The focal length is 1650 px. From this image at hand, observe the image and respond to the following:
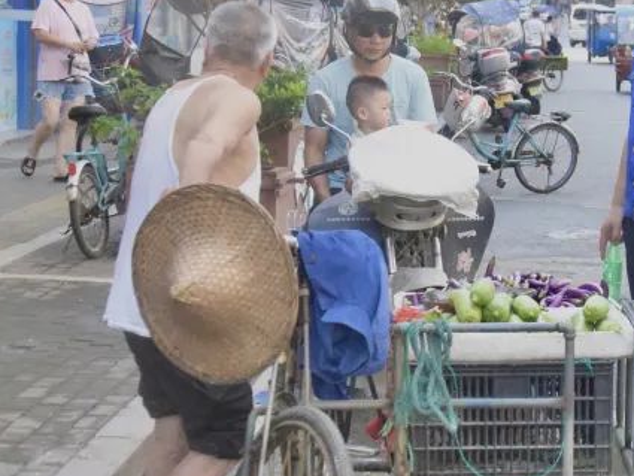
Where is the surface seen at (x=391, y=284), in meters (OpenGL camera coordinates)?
(0.24, -0.15, -5.33)

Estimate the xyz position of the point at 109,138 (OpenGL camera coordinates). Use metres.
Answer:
(-1.36, 0.66, -11.10)

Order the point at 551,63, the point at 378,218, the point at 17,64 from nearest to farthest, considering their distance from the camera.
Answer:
the point at 378,218 → the point at 17,64 → the point at 551,63

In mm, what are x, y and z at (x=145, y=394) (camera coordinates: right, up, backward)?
(-488, -449, -4841)

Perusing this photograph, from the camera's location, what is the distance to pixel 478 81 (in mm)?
19614

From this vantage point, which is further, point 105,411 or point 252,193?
point 105,411

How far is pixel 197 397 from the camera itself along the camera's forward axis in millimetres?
4657

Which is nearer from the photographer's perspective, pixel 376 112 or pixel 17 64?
pixel 376 112

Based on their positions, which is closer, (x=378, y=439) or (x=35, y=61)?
(x=378, y=439)

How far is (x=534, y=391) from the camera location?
15.0ft

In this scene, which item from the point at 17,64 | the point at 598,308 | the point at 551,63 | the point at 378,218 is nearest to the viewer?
the point at 598,308

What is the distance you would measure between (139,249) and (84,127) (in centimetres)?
761

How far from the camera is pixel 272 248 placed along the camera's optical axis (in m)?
4.02

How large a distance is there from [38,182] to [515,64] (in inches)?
318

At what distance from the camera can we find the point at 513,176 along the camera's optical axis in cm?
1774

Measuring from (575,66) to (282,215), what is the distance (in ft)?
146

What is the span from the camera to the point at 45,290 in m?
9.69

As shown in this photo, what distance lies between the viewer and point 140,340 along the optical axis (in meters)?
4.81

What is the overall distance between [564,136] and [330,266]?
1204 cm

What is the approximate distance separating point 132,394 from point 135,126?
360 centimetres

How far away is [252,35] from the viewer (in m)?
4.81

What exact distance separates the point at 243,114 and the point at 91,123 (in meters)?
6.59

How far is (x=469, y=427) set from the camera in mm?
4573
